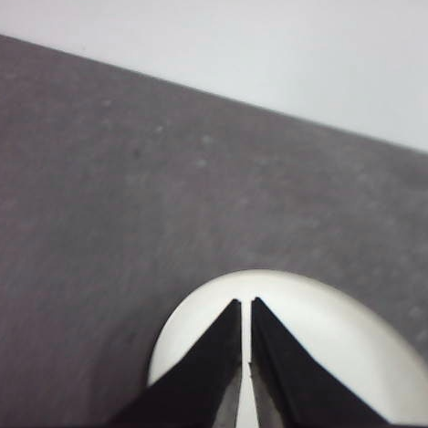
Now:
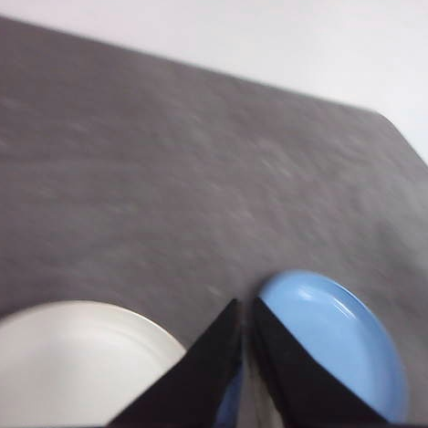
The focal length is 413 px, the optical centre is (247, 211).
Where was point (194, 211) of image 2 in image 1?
[375, 237]
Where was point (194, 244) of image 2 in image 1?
[382, 264]
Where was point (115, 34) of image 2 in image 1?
[281, 105]
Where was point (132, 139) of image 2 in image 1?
[306, 176]
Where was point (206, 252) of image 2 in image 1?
[396, 273]
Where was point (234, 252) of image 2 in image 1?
[427, 278]
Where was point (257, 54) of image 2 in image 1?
[410, 119]
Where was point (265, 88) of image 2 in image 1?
[419, 152]
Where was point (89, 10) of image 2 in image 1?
[263, 85]
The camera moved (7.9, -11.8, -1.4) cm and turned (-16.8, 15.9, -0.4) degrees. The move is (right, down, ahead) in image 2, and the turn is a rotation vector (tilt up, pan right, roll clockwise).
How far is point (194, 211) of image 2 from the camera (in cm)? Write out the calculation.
Match in image 1: (375, 237)
Lens distortion: small
Without the rotation = (375, 237) rotated by (16.8, -15.9, 0.4) degrees = (258, 115)
Disparity in y = 115 - 211 = -96 px
Pixels from centre = 115 - 211 = -96 px
Depth = (focal length * move down - pixels from centre * move ahead) / disparity = (413 * (-11.8) - (-96) * (-1.4)) / (-96) = (-4873.4 - 134.4) / (-96) = -5007.8 / (-96) = 52.2 cm
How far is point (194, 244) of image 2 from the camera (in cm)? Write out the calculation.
Match in image 1: (382, 264)
Lens distortion: small
Without the rotation = (382, 264) rotated by (16.8, -15.9, 0.4) degrees = (263, 142)
Disparity in y = 142 - 244 = -102 px
Pixels from centre = 142 - 211 = -69 px
Depth = (focal length * move down - pixels from centre * move ahead) / disparity = (413 * (-11.8) - (-69) * (-1.4)) / (-102) = (-4873.4 - 96.6) / (-102) = -4970 / (-102) = 48.7 cm
